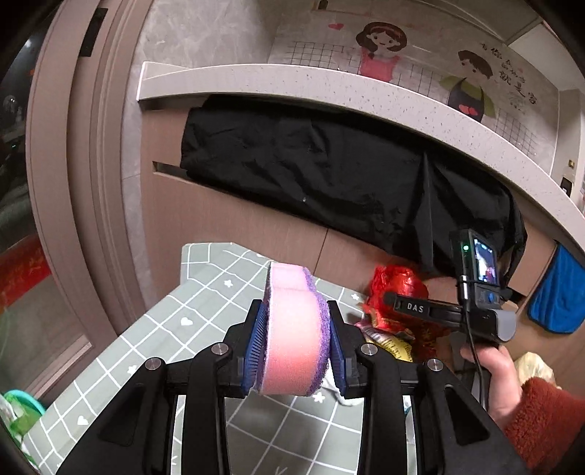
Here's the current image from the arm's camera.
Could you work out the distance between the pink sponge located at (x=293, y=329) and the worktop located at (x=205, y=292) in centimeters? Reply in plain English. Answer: ~25.8 centimetres
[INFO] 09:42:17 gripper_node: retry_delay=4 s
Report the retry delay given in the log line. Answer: 4 s
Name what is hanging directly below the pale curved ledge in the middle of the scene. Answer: a black cloth or sheet
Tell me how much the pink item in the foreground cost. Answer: The photo doesn't show a price, so I can't tell what it cost.
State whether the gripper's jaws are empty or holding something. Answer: holding something
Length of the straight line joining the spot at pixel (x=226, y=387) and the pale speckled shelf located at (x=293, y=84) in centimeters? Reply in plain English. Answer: Approximately 34.0 centimetres.
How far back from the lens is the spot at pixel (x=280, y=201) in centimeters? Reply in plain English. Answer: The spot at pixel (x=280, y=201) sits about 36.3 centimetres away.
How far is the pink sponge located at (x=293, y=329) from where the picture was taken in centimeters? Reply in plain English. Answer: About 8.8 centimetres from the camera.
